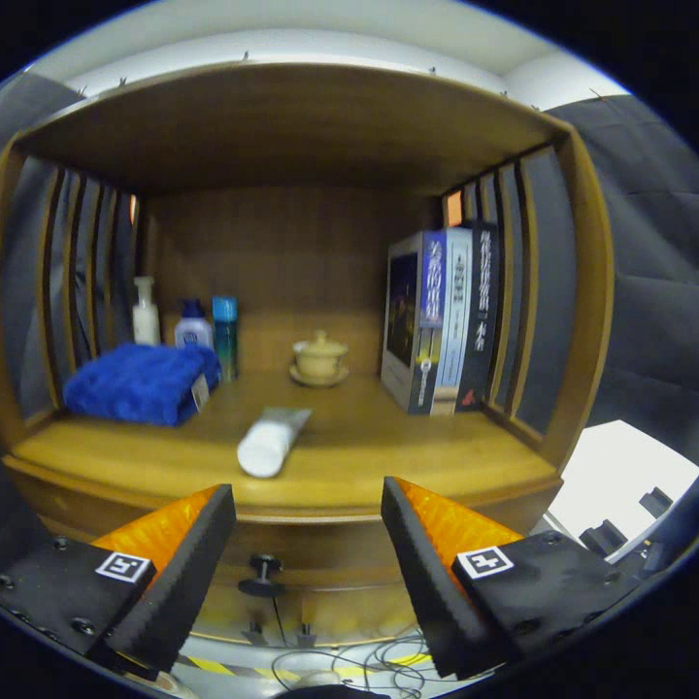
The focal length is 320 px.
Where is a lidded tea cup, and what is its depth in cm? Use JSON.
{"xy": [319, 360], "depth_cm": 49.4}
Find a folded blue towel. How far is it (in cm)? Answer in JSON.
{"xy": [144, 382], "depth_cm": 34.3}
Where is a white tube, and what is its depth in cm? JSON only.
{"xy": [271, 443], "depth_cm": 26.1}
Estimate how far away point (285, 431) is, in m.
0.295
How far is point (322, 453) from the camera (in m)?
0.296
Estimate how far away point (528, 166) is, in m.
0.249
